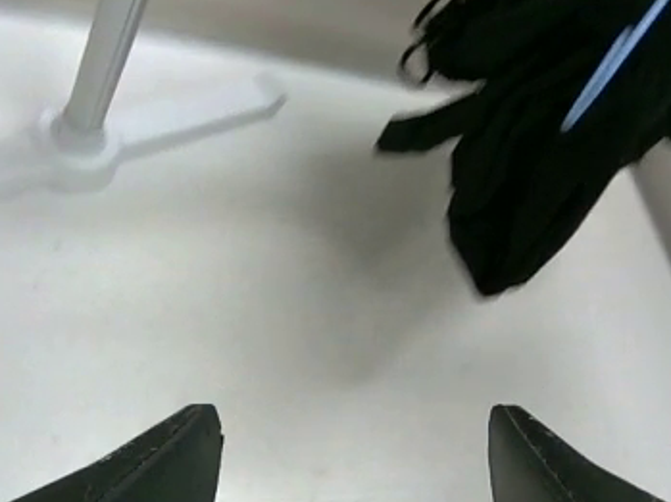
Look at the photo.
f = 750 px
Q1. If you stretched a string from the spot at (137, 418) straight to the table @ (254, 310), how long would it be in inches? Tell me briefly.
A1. The distance is about 4.6 inches.

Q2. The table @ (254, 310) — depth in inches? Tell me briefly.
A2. Depth: 20.8 inches.

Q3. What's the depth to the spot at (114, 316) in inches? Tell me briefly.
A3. I'd estimate 19.0 inches.

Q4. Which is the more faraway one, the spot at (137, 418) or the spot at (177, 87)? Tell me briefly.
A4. The spot at (177, 87), it's more distant.

